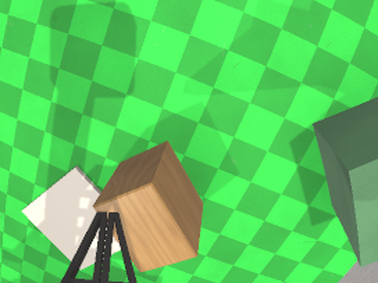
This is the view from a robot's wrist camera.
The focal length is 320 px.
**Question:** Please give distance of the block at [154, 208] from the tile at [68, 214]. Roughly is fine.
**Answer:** ~88 mm

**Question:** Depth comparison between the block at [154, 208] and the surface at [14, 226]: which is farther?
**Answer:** the surface at [14, 226]

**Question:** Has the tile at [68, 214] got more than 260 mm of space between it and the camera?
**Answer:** no

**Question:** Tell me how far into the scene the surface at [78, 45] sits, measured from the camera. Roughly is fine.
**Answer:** ~153 mm

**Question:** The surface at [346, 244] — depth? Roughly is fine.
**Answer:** ~187 mm

